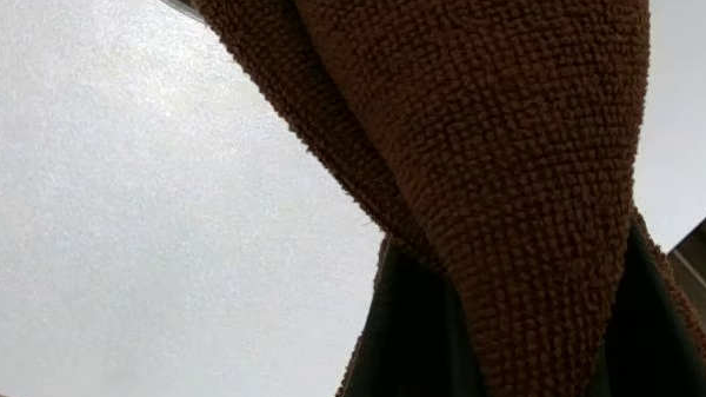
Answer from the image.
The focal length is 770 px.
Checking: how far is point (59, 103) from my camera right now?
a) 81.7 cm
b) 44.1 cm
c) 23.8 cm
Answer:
c
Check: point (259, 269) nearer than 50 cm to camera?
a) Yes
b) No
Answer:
a
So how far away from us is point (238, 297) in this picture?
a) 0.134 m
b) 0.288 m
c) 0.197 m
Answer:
b
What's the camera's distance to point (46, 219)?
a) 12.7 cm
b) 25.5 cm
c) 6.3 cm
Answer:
b
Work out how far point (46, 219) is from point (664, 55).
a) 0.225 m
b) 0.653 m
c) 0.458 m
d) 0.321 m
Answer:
a
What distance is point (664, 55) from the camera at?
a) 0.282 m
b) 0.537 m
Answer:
a
